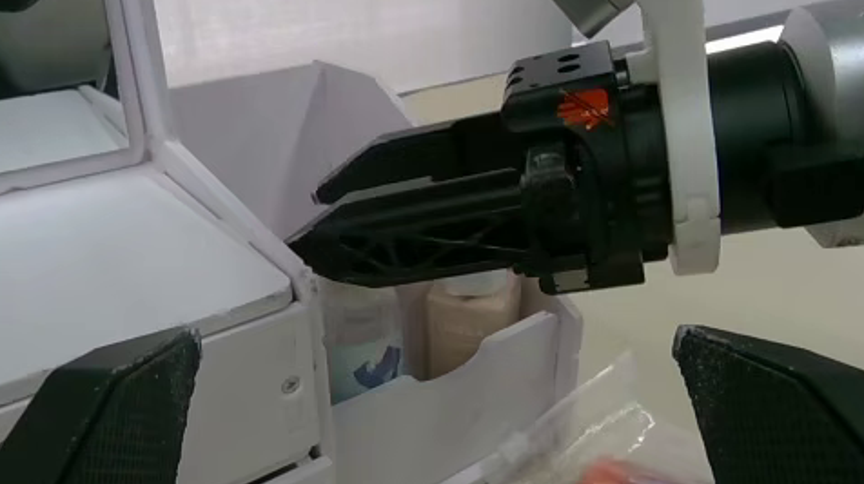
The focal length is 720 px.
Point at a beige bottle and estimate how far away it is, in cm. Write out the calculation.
Position in the image: (474, 305)
Edge pixels: (427, 325), (516, 321)
Size in the image = √((516 − 427)² + (325 − 321)²) = 89 px
Real size ≈ 3.5 cm
Distance = focal length × real size / size in the image = 720 × 3.5 / 89 = 28.3 cm
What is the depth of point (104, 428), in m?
0.070
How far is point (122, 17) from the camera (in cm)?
25.3
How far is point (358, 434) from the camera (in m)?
0.234
